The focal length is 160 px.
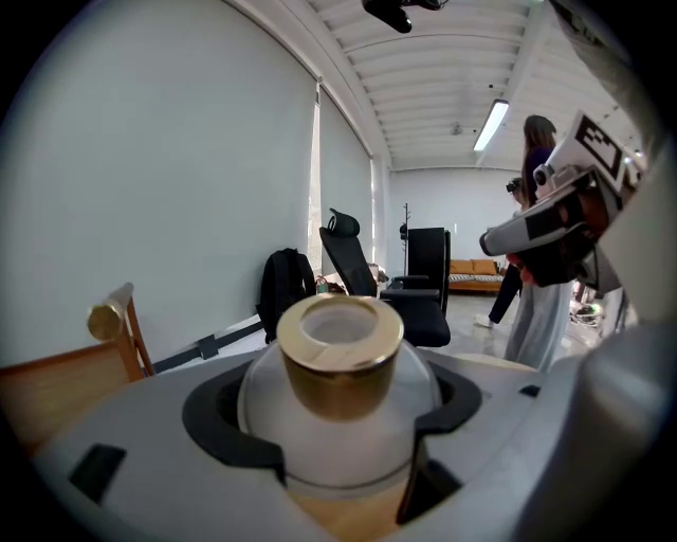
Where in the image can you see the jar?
(339,425)

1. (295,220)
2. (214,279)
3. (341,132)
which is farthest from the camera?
(341,132)

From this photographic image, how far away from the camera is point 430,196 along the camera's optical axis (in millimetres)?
3258

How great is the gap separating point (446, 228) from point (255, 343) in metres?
4.045

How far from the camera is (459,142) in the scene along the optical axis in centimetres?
222.7

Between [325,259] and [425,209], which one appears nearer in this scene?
[325,259]

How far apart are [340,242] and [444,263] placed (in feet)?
3.631

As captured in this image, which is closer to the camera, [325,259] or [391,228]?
[325,259]

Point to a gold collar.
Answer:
(339, 355)

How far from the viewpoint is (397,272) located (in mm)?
3695

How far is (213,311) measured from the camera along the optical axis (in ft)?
1.914

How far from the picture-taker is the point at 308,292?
0.907m

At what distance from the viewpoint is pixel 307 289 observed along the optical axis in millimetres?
899

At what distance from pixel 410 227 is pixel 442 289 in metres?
2.503

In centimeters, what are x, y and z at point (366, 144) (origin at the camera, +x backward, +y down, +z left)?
(-228.1, -216.1, -46.0)

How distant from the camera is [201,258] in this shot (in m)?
0.537

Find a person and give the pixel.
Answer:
(540, 286)

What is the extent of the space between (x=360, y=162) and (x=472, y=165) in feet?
9.492

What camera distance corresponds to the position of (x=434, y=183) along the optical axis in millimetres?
3178

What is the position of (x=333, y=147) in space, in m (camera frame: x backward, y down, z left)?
(-1.458, -1.324, 0.061)
